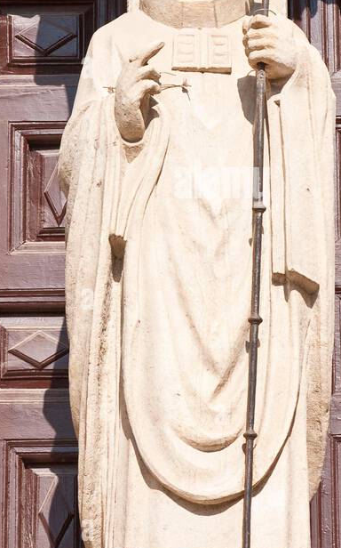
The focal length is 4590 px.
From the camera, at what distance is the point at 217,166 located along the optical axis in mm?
14340

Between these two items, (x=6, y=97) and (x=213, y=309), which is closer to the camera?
(x=213, y=309)

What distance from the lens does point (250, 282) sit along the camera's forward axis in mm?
14038

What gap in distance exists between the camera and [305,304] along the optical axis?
1426cm

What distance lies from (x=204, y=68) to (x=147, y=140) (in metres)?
0.45

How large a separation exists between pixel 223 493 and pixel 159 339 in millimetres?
603

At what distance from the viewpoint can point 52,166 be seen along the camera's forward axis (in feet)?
53.9

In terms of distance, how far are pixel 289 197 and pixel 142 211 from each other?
462mm

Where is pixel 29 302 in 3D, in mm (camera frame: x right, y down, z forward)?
(-493, 101, 16087)

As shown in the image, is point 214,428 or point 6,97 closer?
point 214,428

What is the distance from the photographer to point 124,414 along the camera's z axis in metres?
13.9

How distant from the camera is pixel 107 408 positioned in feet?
46.1

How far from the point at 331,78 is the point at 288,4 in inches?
12.1

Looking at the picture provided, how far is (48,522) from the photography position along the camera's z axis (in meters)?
15.7

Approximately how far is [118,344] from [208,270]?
0.36 meters

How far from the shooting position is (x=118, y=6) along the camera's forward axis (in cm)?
1653

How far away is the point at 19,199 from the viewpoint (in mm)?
16318

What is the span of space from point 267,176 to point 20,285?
199 cm

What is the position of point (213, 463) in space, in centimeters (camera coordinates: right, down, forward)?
(13, 56, 1362)

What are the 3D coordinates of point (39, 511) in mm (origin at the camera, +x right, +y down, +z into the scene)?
(-448, 809, 15711)
